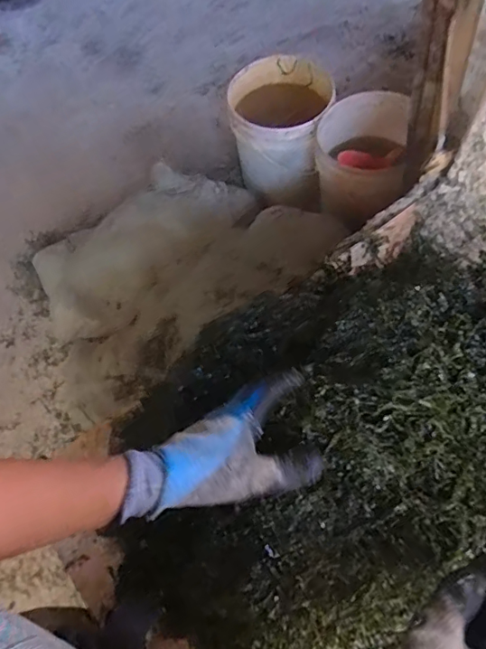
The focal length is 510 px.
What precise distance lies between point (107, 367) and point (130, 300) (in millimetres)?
247

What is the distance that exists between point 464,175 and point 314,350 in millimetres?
419

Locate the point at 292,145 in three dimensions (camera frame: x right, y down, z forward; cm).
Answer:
(14.0, -50.9, 144.8)

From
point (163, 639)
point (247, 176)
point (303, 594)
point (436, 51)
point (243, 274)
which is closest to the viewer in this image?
point (303, 594)

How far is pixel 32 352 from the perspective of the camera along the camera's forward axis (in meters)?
1.53

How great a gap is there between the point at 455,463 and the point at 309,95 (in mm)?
1373

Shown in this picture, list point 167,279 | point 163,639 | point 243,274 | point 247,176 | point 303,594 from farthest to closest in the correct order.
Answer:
point 247,176 > point 167,279 > point 243,274 > point 163,639 > point 303,594

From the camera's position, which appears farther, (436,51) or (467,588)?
(436,51)

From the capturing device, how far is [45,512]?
37.1cm

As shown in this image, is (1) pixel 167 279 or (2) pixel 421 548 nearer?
(2) pixel 421 548

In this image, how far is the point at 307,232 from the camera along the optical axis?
1255mm

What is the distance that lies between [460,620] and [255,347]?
1.134ft

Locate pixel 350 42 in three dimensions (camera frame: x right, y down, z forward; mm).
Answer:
(471, -1232, 2224)

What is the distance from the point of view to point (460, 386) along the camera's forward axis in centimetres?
57.0

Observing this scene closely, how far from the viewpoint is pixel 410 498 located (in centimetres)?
47.4

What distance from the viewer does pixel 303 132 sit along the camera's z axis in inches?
54.98

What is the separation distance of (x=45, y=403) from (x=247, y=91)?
1.11 m

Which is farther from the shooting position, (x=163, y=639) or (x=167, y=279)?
(x=167, y=279)

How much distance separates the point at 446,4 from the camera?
2.240ft

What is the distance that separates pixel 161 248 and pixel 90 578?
1.00m

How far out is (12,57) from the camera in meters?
2.25

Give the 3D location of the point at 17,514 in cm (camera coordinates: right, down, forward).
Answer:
(-16.1, 13.5, 36.3)

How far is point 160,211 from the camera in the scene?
4.898ft
